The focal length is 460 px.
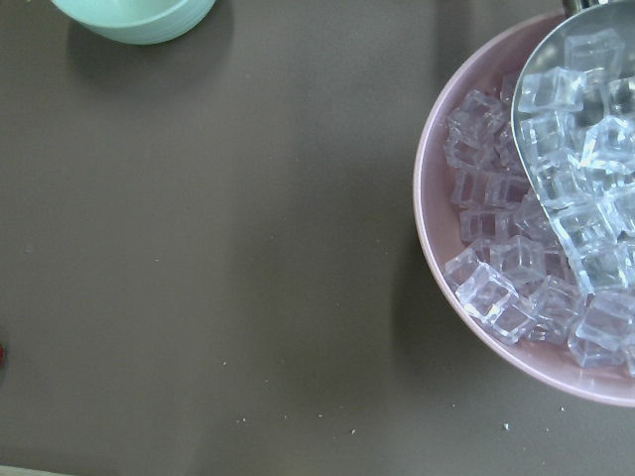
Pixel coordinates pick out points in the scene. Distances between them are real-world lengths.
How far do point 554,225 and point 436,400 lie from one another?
0.459ft

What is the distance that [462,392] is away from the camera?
0.996 feet

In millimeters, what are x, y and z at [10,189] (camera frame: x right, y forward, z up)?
(-239, 354, 36)

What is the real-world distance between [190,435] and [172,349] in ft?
0.195

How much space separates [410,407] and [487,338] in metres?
0.114

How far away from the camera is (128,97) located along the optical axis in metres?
0.359

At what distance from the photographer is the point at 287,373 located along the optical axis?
0.315m

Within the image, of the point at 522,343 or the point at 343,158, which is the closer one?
the point at 522,343

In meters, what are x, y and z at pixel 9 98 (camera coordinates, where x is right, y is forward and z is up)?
(-0.249, 0.368, 0.111)

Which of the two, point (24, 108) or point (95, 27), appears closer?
point (95, 27)

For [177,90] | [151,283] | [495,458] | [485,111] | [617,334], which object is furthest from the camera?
[177,90]

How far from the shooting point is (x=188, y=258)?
334 mm

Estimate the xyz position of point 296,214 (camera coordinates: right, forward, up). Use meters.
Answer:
(-0.016, 0.333, 0.016)

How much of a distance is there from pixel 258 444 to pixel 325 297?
109 mm

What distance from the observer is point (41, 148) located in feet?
1.174

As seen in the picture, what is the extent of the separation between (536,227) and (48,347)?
0.336 meters

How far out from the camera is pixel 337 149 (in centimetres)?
33.9

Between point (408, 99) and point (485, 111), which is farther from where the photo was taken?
point (408, 99)

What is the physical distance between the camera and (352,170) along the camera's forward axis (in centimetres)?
33.5

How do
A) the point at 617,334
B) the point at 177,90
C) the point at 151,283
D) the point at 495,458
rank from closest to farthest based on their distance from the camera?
1. the point at 617,334
2. the point at 495,458
3. the point at 151,283
4. the point at 177,90

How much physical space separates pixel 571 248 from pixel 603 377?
70mm

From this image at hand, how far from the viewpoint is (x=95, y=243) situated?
34.1 cm

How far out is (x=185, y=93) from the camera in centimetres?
35.6
